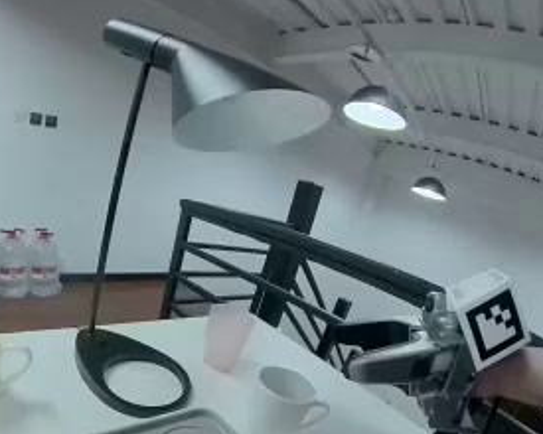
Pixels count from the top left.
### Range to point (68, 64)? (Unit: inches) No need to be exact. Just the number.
77

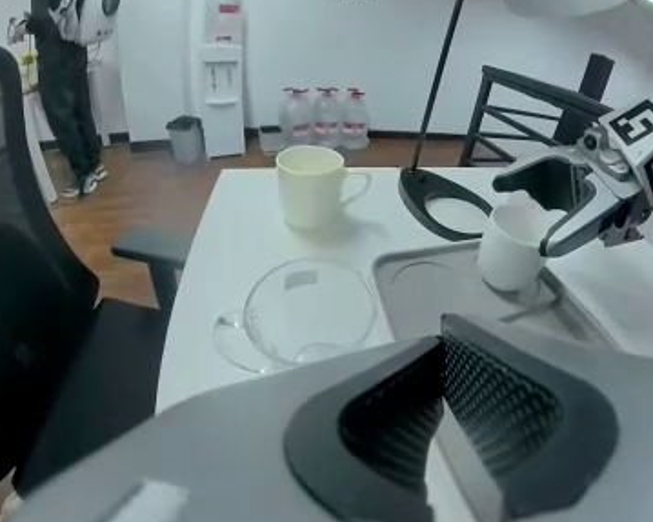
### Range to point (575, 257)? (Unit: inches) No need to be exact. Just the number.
13

